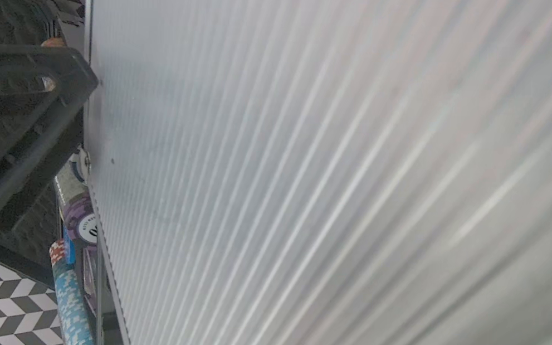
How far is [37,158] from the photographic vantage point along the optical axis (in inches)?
6.60

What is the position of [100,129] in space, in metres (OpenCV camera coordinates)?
(-0.079, -0.016, 0.187)

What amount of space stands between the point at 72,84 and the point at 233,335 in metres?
0.137

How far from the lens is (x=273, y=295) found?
8.2 cm

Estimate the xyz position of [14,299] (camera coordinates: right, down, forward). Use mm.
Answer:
(-415, 194, 617)

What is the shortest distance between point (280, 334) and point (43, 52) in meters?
0.157

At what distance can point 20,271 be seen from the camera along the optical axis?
2.084 feet

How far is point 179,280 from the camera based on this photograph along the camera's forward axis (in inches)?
4.68

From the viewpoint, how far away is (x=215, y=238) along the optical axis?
10.1cm

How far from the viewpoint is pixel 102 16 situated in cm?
17.8

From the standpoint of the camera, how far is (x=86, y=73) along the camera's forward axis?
7.28 inches

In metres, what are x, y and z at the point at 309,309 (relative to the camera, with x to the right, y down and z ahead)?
(0.007, 0.026, 0.073)

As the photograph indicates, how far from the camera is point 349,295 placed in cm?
6.5

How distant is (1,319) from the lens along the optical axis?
593 millimetres
